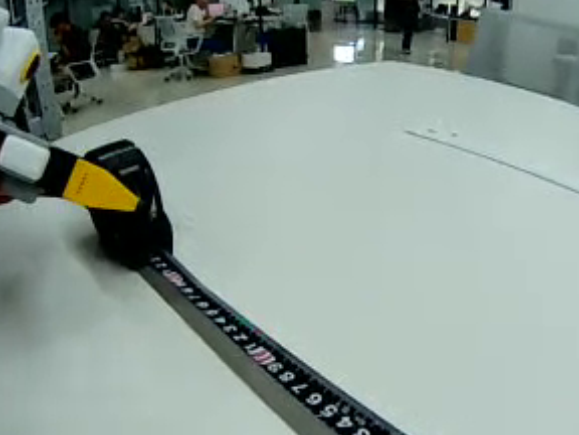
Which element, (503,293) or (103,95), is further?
(103,95)

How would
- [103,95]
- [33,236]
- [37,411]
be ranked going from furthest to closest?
[103,95] → [33,236] → [37,411]

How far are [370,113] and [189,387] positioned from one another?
55.0 cm

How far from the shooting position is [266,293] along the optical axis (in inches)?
11.10

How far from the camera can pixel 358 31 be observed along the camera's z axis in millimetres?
5795

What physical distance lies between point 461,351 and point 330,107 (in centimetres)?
53.4

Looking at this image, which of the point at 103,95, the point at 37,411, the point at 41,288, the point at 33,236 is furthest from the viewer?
the point at 103,95

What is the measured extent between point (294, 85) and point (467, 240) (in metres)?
0.62

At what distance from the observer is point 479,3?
17.811 ft

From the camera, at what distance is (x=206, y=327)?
0.817 feet

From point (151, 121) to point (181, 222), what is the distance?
0.37m

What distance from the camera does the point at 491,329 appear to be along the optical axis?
0.24 meters

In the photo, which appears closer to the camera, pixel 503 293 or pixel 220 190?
pixel 503 293

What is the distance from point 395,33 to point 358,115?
5.85 meters

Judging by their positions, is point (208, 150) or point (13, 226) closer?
point (13, 226)

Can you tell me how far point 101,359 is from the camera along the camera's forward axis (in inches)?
9.01

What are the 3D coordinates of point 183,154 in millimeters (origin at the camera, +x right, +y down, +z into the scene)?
(-132, -81, 522)

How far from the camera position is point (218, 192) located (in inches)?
16.55

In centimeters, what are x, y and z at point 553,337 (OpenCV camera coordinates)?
(17.2, 7.3, 23.1)

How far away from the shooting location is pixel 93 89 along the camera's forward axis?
4.58m

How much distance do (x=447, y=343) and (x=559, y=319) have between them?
0.304 ft

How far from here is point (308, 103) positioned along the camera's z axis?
2.376 feet

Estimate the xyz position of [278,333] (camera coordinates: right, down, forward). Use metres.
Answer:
(-0.007, 0.068, 0.247)
